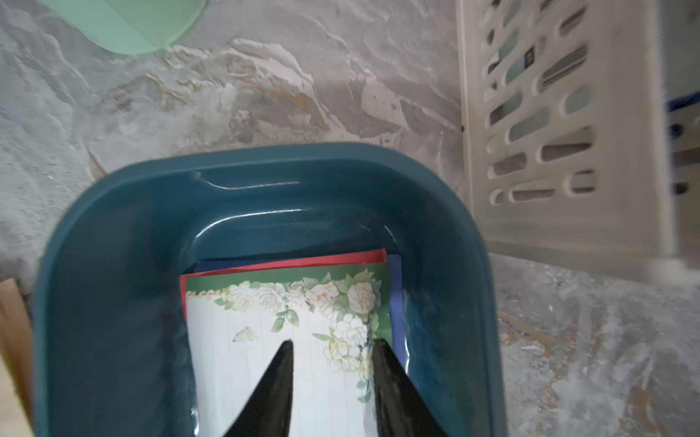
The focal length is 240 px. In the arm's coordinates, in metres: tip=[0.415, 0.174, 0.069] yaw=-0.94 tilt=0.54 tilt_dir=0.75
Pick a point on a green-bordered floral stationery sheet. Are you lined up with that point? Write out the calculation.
Green-bordered floral stationery sheet: at (324, 307)
Where the gripper would land: (342, 321)
Gap right in the picture ~ -0.010 m
Gap up in the picture ~ 0.007 m
Picture right, in the arm's axes = (cos(yaw), sin(yaw)) = (cos(-0.94), sin(-0.94)) = (0.590, -0.808)
Picture up, in the arm's axes = (-sin(yaw), cos(yaw)) = (0.808, 0.590)
Move = gap right * picture right + gap up * picture up = -0.010 * (0.590, -0.808) + 0.007 * (0.808, 0.590) = (0.000, 0.012) m
Goal = tip + move = (0.415, 0.174) + (0.000, 0.012) = (0.415, 0.186) m
Length of the move = sqrt(0.000**2 + 0.012**2) = 0.012 m
Lined up (within 0.02 m)? 0.012 < 0.02, so yes
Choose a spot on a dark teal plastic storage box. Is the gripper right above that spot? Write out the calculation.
Dark teal plastic storage box: at (176, 210)
Where the gripper would land: (342, 321)
Gap right in the picture ~ -0.084 m
Gap up in the picture ~ 0.054 m
Picture right, in the arm's axes = (cos(yaw), sin(yaw)) = (cos(-0.94), sin(-0.94)) = (0.590, -0.808)
Picture up, in the arm's axes = (-sin(yaw), cos(yaw)) = (0.808, 0.590)
Move = gap right * picture right + gap up * picture up = -0.084 * (0.590, -0.808) + 0.054 * (0.808, 0.590) = (-0.006, 0.100) m
Goal = tip + move = (0.415, 0.174) + (-0.006, 0.100) = (0.409, 0.274) m
Length of the move = sqrt((-0.006)**2 + 0.100**2) = 0.100 m
Lined up (within 0.02 m)? 0.100 >= 0.02, so no
